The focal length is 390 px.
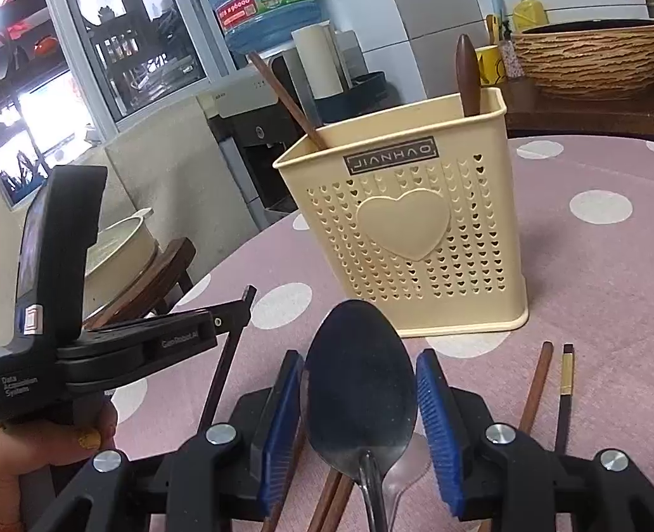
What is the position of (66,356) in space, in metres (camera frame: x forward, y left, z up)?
(0.127, 0.105, -0.036)

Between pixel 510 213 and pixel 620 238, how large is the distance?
0.543 ft

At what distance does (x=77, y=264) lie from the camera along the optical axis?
0.472 ft

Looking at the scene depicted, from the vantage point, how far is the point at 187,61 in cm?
101.6

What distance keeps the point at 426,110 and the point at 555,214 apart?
19.4 cm

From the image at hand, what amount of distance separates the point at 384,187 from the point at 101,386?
177 mm

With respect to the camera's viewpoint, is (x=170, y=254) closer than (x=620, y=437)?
No

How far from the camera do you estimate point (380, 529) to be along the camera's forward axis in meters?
0.095

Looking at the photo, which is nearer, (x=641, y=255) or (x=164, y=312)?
(x=641, y=255)

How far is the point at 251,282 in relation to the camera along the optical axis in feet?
1.513

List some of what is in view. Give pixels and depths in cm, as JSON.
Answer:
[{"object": "dark spoon", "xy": [362, 378], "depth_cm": 11.3}, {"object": "woven basin", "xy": [596, 55], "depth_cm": 47.9}]

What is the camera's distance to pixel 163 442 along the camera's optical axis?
11.22 inches

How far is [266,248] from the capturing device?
52.8cm

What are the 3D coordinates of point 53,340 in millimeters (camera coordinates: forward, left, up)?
(128, 112, -30)

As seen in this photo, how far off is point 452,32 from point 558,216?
0.794 metres

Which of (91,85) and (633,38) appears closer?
(633,38)

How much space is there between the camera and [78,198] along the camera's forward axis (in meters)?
0.146

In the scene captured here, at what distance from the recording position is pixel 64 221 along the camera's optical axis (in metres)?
0.140
